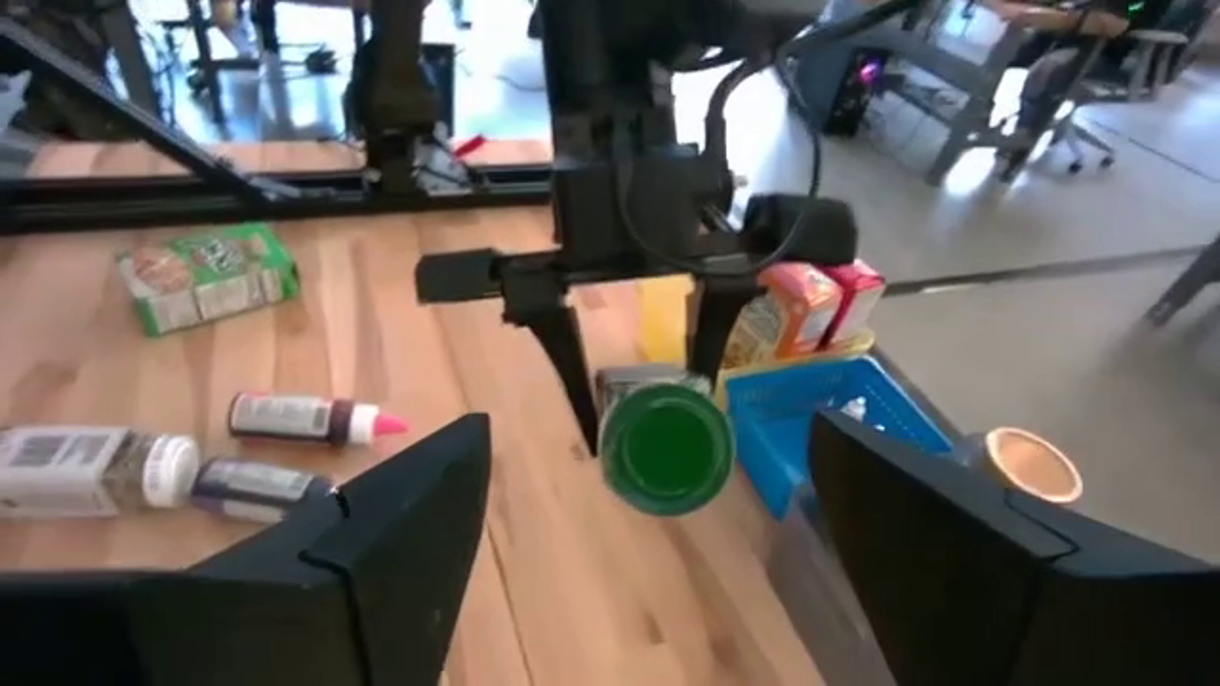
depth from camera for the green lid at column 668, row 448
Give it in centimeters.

20.3

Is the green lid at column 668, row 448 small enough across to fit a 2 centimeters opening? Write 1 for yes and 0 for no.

0

